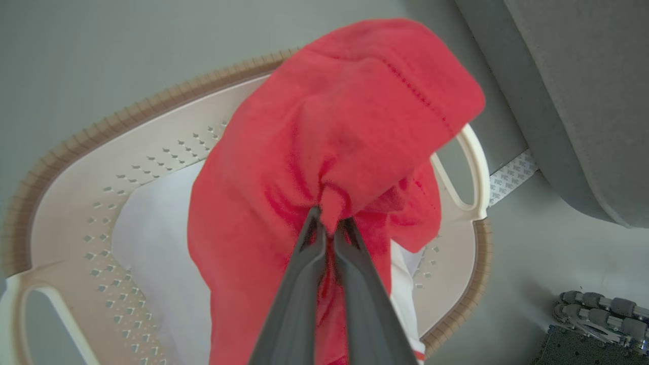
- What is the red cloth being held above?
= a cream laundry basket
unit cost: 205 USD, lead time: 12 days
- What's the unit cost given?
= The unit cost is 205 USD.
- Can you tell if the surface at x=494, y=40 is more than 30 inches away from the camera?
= no
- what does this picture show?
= A gripper holding red fabric over a cream perforated basket that has white fabric in it.
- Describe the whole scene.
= A gripper pinches a piece of red fabric over a cream basket with perforated sides and looped handles. White fabric is also visible in the basket, which sits on a grey floor. A grey padded-looking piece is at the upper right, and a dark object with ridged parts is at the lower right.
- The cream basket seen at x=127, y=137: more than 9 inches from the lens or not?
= no
